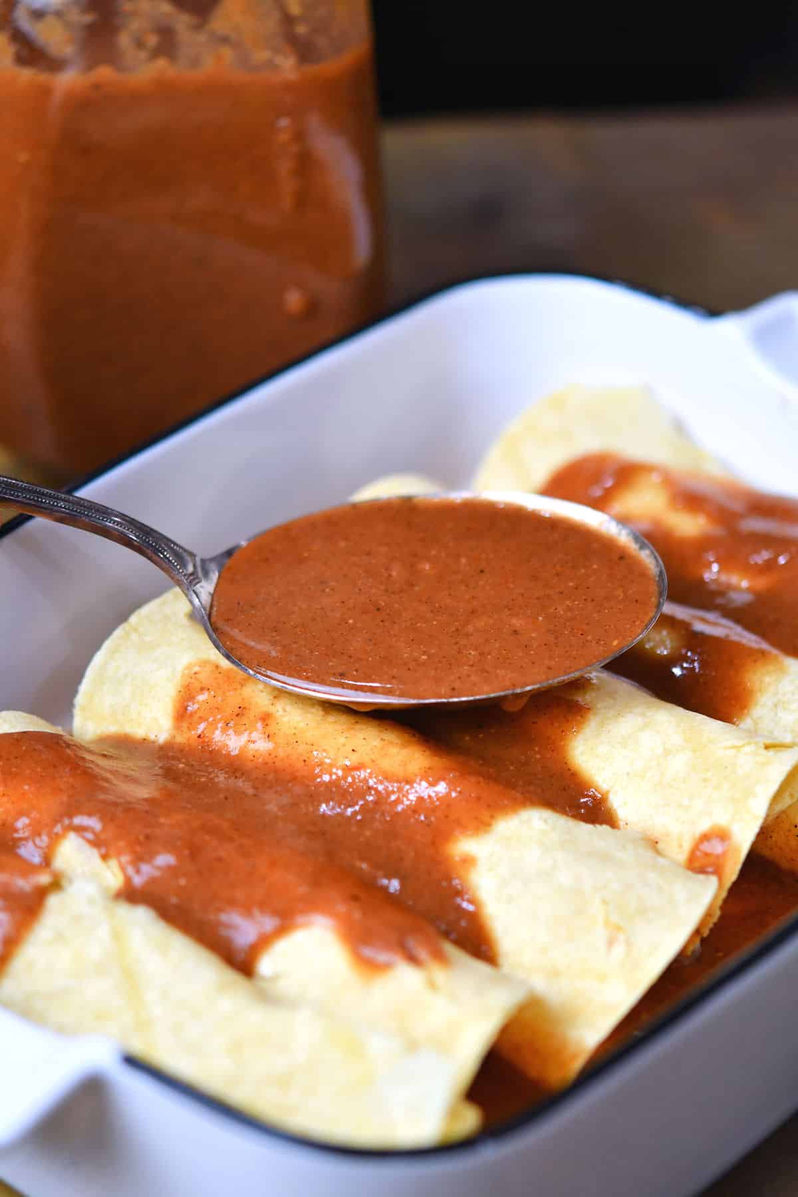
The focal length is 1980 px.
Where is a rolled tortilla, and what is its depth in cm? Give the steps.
Position in the image: (511, 861)
Edge pixels: (92, 664), (666, 963)
Size in pixels = sqrt((666 - 92)^2 + (963 - 664)^2) = 647 px
Physical size ≈ 11.5 cm
Distance from the camera = focal length * physical size / size in pixels = 1980 * 11.5 / 647 = 35.2 cm
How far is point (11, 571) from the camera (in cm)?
41.6
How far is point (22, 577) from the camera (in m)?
0.418
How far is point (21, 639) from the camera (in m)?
0.421
